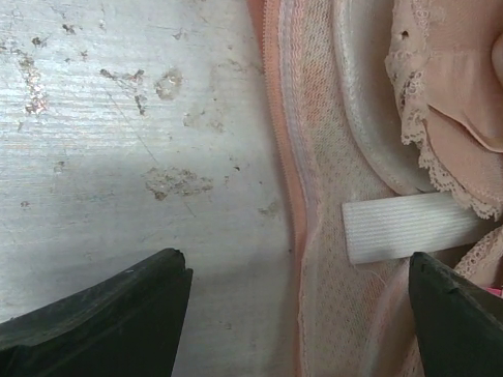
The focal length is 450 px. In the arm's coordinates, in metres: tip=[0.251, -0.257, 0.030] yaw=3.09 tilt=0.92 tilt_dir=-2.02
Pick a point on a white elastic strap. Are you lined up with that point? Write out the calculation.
White elastic strap: at (398, 226)
Where the gripper would land, going straight down: (294, 259)
Error right in the picture ≈ 0.029 m
Error up in the picture ≈ 0.012 m
Picture right, in the arm's axes = (cos(yaw), sin(yaw)) = (cos(3.09), sin(3.09)) = (-0.999, 0.052)
Picture up, in the arm's axes = (-sin(yaw), cos(yaw)) = (-0.052, -0.999)
Move = error right × picture right + error up × picture up = 0.029 × (-0.999, 0.052) + 0.012 × (-0.052, -0.999) = (-0.030, -0.010) m
Target = tip + move = (0.251, -0.257) + (-0.030, -0.010) = (0.221, -0.267) m
Distance to move = √((-0.030)² + (-0.010)²) = 0.032 m
Lined up (within 0.02 m)? 0.032 ≥ 0.02, so no
